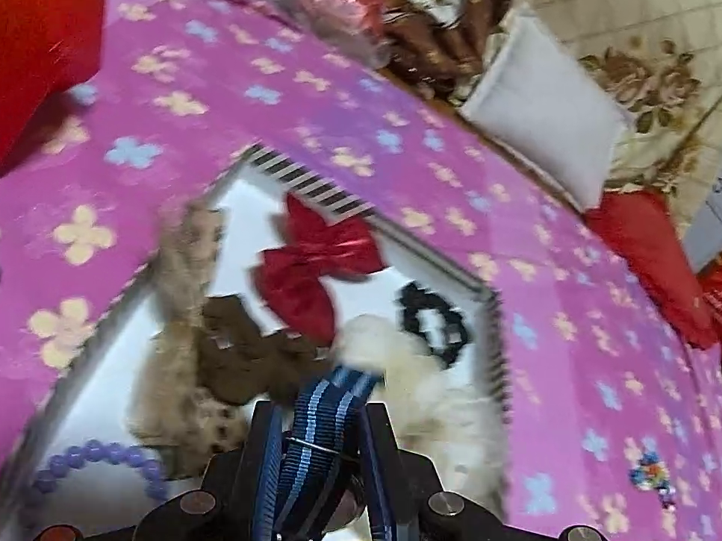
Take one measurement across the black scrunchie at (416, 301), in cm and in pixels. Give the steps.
Actual size: about 6.2 cm
Edges: (399, 292), (462, 349)
Apparent size = sqrt((462 - 399)^2 + (349 - 292)^2) = 85 px
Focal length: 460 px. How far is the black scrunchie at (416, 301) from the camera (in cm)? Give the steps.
Distance from the camera = focal length * actual size / apparent size = 460 * 6.2 / 85 = 33.6 cm
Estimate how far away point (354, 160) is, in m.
0.442
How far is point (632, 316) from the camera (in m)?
0.621
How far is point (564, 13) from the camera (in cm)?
81.0
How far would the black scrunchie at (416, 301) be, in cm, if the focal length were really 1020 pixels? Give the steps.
Distance from the camera = focal length * actual size / apparent size = 1020 * 6.2 / 85 = 74.4 cm
